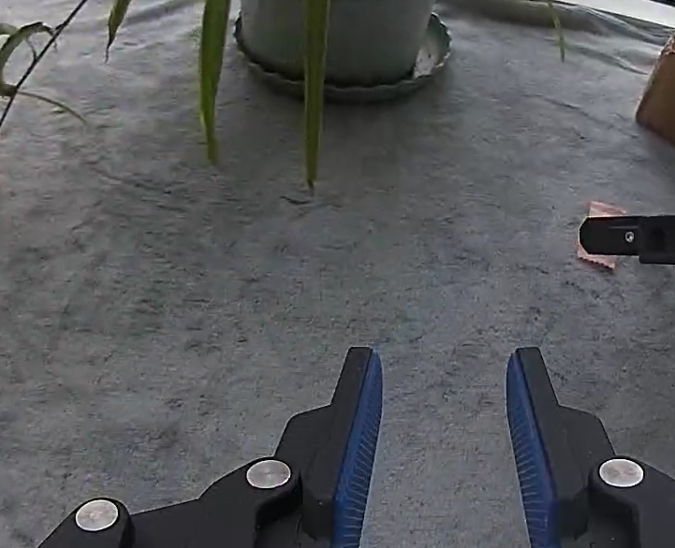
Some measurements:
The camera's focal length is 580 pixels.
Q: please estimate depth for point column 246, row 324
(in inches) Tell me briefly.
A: From where the picture was taken, point column 246, row 324 is about 9.9 in away.
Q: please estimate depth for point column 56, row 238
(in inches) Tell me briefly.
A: From where the picture was taken, point column 56, row 238 is about 10.6 in away.
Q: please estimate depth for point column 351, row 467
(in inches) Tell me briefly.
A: From where the picture was taken, point column 351, row 467 is about 3.5 in away.
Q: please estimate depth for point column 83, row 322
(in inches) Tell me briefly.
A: From where the picture was taken, point column 83, row 322 is about 9.6 in away.
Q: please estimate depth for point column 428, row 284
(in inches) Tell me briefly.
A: From where the picture was taken, point column 428, row 284 is about 10.6 in away.
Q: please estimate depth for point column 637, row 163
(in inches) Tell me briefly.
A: From where the picture was taken, point column 637, row 163 is about 13.2 in away.
